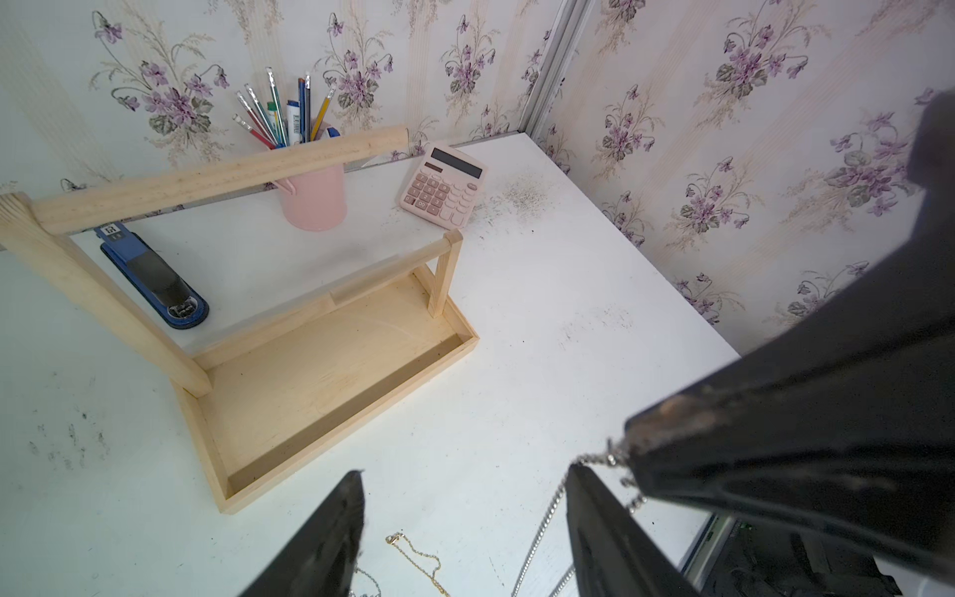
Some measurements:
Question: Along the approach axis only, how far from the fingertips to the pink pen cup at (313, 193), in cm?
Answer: Approximately 39.6 centimeters.

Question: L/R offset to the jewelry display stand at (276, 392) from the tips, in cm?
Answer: About 21.8 centimeters to the left, I think.

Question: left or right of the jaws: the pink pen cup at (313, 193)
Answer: For the pink pen cup at (313, 193), it's left.

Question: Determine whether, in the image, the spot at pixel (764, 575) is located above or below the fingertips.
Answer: The spot at pixel (764, 575) appears below the fingertips in the image.

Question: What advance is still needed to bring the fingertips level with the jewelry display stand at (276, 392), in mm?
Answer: Close to 227 millimeters.

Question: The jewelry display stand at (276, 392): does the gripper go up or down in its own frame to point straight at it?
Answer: It's down.

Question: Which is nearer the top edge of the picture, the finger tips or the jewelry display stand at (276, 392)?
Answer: The jewelry display stand at (276, 392) is closer to the top edge than the finger tips.

